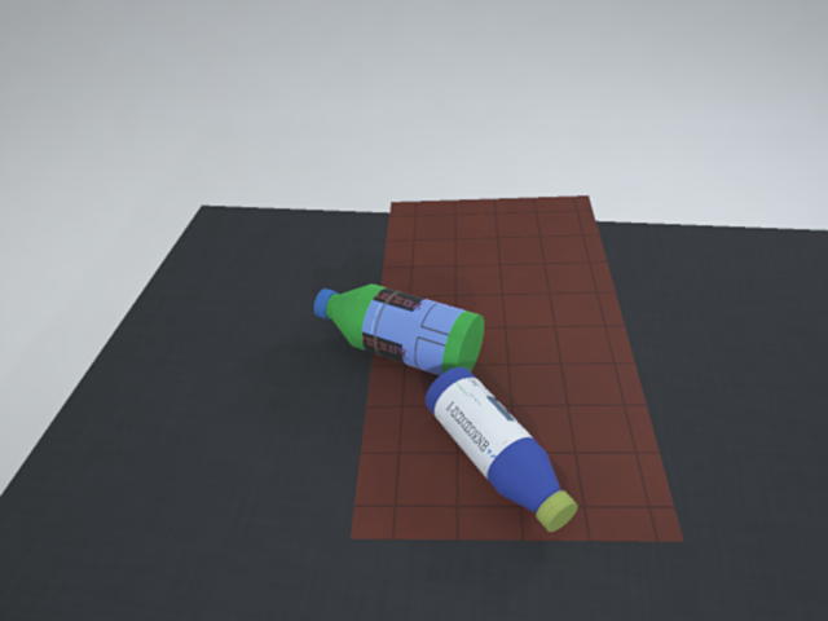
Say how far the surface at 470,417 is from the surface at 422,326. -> 10 centimetres.
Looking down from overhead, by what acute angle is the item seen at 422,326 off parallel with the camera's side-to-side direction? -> 27 deg.
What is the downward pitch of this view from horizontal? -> 44 deg.
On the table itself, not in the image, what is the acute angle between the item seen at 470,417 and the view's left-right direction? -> 58 deg.
